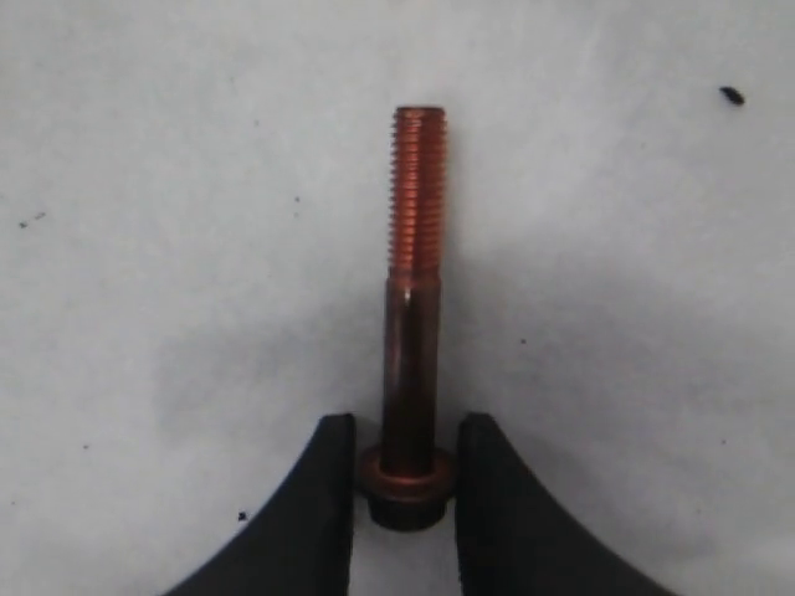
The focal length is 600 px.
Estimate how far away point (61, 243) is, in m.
0.11
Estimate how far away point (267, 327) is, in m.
0.12
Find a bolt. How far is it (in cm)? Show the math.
Pixel: (411, 287)
Edge pixels: (406, 107), (406, 530)
Apparent span = 530 − 107 = 423 px
Actual span ≈ 6.9 cm
Depth = focal length × actual span / apparent span = 600 × 6.9 / 423 = 9.8 cm
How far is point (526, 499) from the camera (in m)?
0.08
